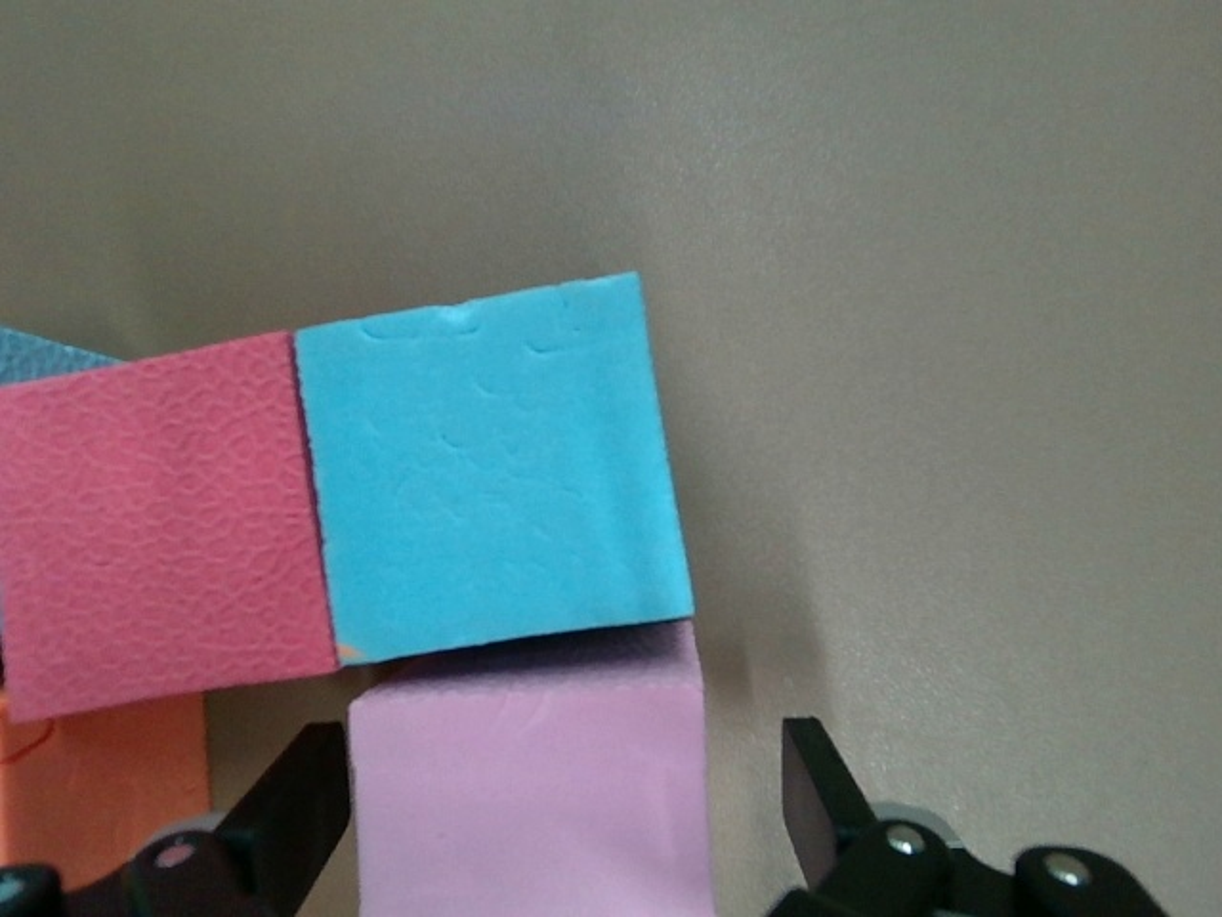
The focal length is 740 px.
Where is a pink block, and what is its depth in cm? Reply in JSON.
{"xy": [163, 568], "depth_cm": 12.8}
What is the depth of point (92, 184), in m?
0.20
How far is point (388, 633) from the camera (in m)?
0.12
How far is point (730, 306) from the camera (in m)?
0.18
